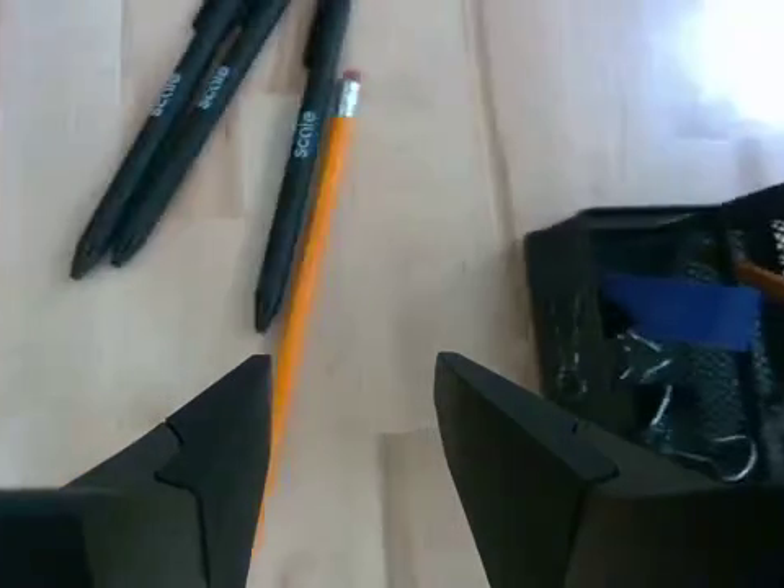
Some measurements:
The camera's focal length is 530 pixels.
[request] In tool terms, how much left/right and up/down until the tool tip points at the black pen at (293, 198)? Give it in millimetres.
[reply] You'd go 19 millimeters left and 20 millimeters up.
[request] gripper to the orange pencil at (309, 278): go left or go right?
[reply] Left, I think.
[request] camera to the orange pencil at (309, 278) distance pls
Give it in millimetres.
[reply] Close to 192 millimeters.
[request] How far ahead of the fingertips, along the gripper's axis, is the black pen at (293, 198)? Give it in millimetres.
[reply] Approximately 97 millimeters.
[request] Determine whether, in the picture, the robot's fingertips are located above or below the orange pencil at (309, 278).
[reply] The robot's fingertips appear below the orange pencil at (309, 278) in the picture.
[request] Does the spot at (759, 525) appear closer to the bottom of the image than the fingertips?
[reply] Yes.
